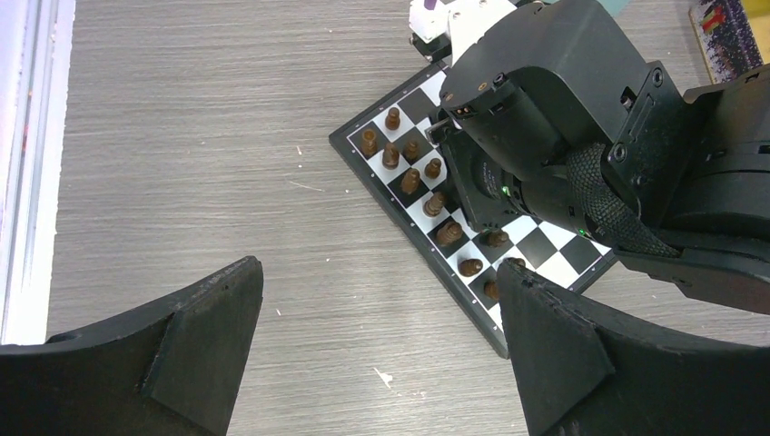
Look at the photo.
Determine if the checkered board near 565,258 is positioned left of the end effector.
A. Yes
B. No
B.
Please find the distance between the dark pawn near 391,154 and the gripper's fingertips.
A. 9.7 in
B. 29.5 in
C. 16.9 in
A.
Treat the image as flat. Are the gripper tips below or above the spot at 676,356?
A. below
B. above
B.
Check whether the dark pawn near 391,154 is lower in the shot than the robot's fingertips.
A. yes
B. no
B.
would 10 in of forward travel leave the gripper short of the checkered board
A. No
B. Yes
A.
